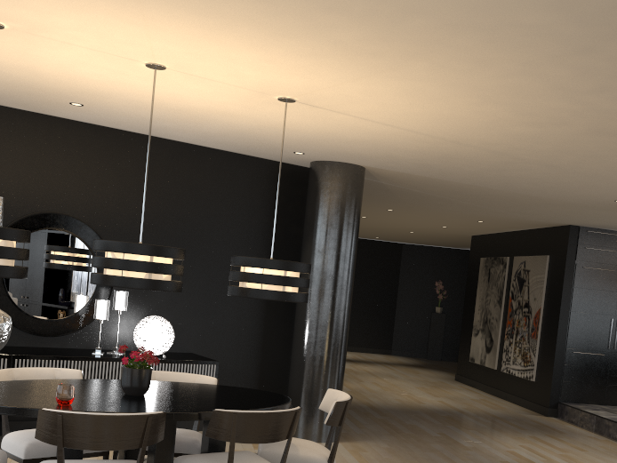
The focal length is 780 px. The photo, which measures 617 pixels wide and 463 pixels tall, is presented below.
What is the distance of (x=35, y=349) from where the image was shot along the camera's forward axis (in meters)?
6.60

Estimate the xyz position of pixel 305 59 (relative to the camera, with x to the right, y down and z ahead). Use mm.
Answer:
(-12, -909, 4363)

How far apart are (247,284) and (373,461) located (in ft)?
8.76

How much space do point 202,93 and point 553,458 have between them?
5.15m

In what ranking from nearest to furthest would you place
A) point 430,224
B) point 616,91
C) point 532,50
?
1. point 532,50
2. point 616,91
3. point 430,224

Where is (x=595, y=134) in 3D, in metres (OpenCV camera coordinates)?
(1.93, -0.65, 5.31)

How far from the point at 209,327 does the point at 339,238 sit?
60.3 inches

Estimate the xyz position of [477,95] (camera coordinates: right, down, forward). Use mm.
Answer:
(990, -786, 4668)

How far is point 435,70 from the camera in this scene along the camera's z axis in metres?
4.27

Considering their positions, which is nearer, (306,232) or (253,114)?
(253,114)

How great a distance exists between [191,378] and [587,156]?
3448 millimetres

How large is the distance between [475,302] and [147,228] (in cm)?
814

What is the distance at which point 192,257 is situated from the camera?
7564 mm

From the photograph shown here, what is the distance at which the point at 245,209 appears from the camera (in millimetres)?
7868

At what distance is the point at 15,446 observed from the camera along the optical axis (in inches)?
185

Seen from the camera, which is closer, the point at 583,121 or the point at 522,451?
the point at 583,121

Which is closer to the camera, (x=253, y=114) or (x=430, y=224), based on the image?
(x=253, y=114)

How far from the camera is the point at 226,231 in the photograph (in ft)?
25.4

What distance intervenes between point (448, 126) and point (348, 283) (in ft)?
8.28

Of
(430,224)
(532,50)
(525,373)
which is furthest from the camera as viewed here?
(430,224)

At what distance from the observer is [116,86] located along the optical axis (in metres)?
5.54

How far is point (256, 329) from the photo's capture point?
26.0ft

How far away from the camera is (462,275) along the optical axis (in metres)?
18.8
